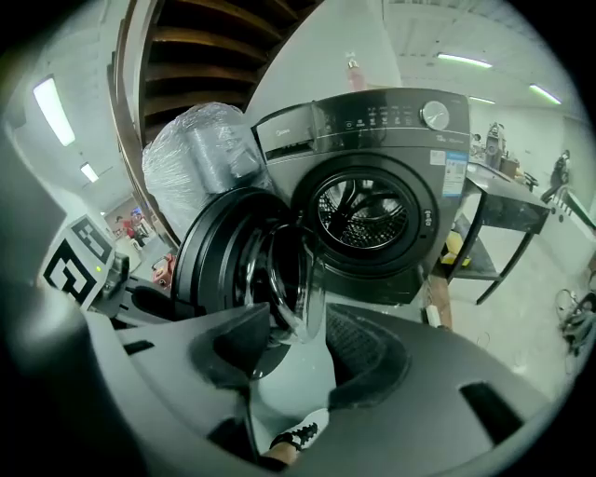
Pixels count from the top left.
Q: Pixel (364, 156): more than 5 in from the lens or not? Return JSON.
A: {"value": true}
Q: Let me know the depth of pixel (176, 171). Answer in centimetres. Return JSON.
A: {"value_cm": 46.6}
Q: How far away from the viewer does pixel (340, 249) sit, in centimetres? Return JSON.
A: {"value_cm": 60.4}
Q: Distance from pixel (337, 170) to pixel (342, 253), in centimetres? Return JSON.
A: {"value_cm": 35.9}
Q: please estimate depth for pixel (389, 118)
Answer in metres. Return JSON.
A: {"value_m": 0.218}
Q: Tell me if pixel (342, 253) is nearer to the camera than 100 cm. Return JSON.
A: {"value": true}
